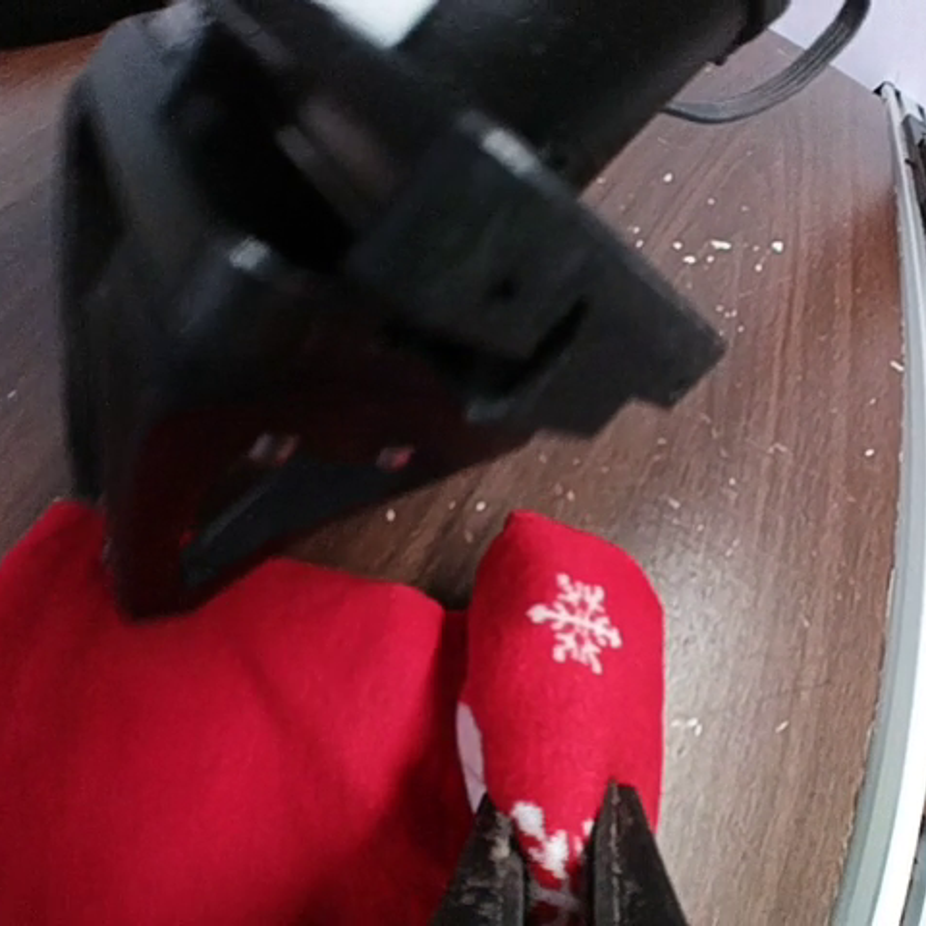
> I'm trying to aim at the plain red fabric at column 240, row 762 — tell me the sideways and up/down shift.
left: 5.3 centimeters; up: 0.5 centimeters
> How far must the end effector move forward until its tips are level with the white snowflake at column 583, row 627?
1.9 centimeters
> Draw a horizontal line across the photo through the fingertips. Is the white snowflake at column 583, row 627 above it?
yes
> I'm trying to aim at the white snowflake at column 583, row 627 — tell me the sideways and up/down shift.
right: 0.4 centimeters; up: 2.3 centimeters
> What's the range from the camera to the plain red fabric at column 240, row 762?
9.3 centimeters
